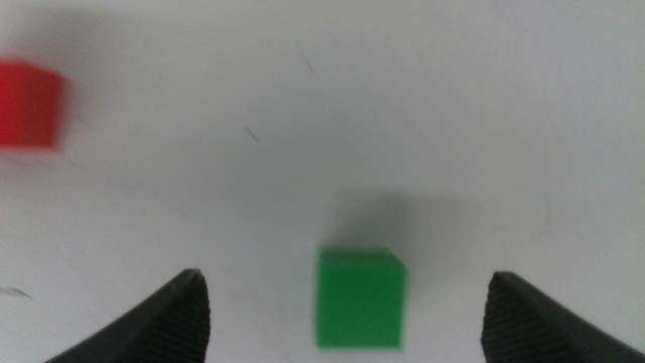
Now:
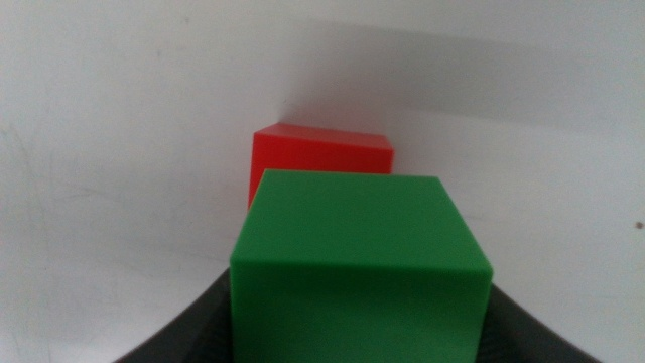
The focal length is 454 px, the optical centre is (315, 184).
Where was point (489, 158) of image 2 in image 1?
[118, 86]
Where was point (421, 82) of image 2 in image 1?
[67, 33]
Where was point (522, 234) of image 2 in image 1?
[147, 139]
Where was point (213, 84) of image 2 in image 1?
out of view
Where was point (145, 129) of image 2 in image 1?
out of view
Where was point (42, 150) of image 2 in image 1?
out of view
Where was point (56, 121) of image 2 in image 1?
out of view
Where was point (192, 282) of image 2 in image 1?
out of view
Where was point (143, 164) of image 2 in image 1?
out of view
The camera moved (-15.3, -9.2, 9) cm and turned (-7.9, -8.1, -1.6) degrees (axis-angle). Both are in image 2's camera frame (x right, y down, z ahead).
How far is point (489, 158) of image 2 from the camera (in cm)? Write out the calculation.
Match in image 1: (118, 86)
Lens distortion: small
Without the rotation = (118, 86) rotated by (7.9, 8.1, 1.6) degrees = (188, 20)
Shift in x = 188 - 489 = -301 px
Pixels from centre = 188 - 315 = -127 px
Depth = (focal length · move right - pixels from centre · move ahead) / shift = (454 · (-15.3) - (-127) · 9) / (-301) = (-6946.2 - (-1143)) / (-301) = -5803.2 / (-301) = 19.3 cm
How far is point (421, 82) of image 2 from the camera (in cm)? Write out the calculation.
Match in image 1: (67, 33)
Lens distortion: small
Without the rotation = (67, 33) rotated by (7.9, 8.1, 1.6) degrees = (139, -34)
Shift in x = 139 - 421 = -282 px
Pixels from centre = 139 - 315 = -176 px
Depth = (focal length · move right - pixels from centre · move ahead) / shift = (454 · (-15.3) - (-176) · 9) / (-282) = (-6946.2 - (-1584)) / (-282) = -5362.2 / (-282) = 19.0 cm
